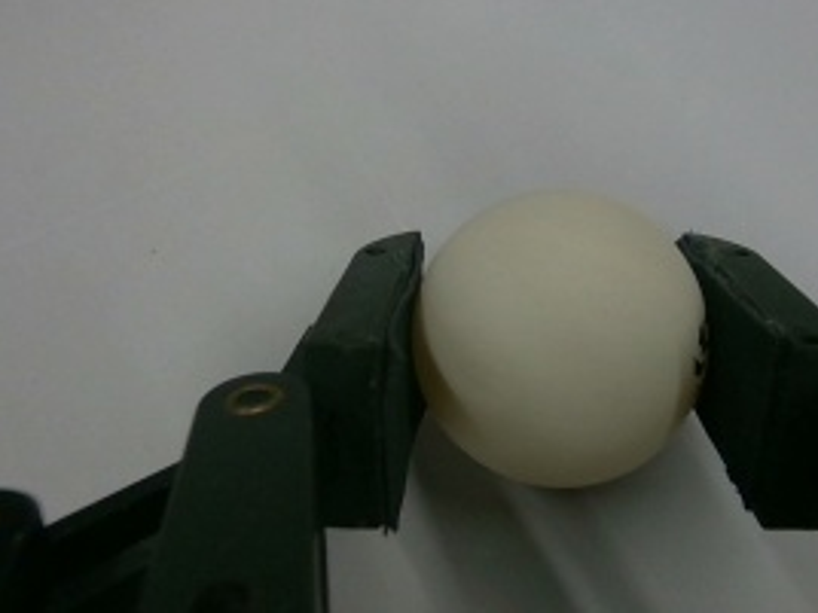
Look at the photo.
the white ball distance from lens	6.3 cm
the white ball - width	3.0 cm
